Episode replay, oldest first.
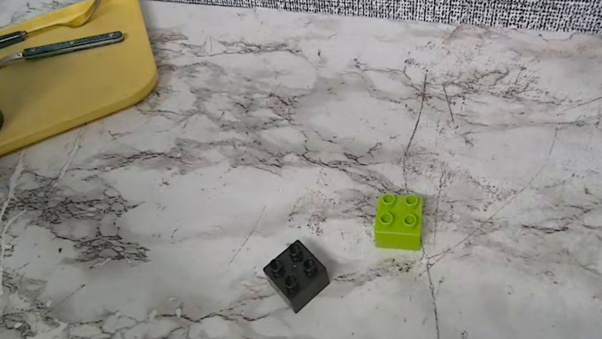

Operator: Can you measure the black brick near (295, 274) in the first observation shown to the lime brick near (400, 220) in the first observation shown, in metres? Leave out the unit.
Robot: 0.081
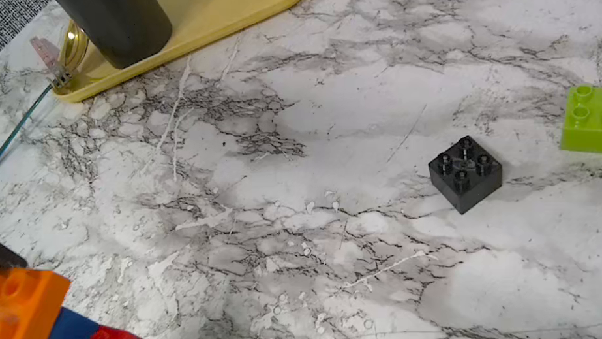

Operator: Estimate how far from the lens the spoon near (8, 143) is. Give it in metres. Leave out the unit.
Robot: 0.471
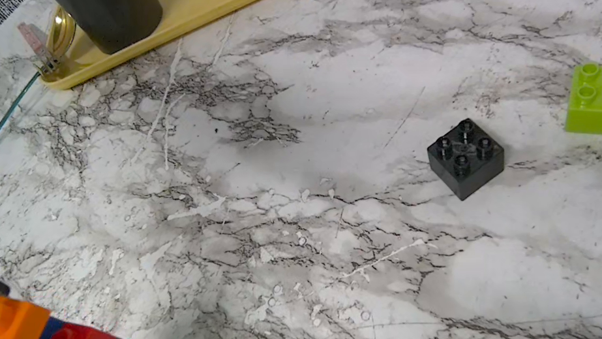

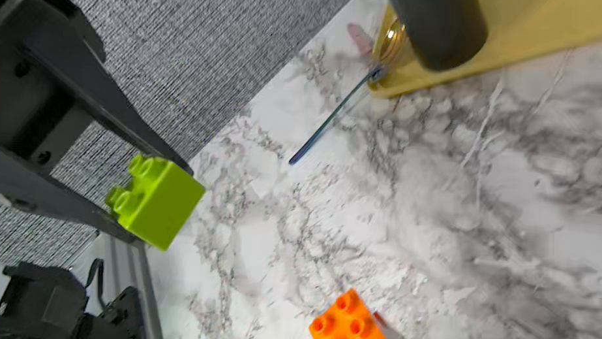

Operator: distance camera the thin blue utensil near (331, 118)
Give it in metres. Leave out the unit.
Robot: 0.544
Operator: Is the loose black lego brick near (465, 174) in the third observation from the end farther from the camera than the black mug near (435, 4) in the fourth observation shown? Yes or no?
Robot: No.
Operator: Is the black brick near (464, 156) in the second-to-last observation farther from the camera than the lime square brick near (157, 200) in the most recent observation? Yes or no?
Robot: Yes.
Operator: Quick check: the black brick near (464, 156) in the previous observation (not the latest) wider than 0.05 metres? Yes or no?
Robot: No.
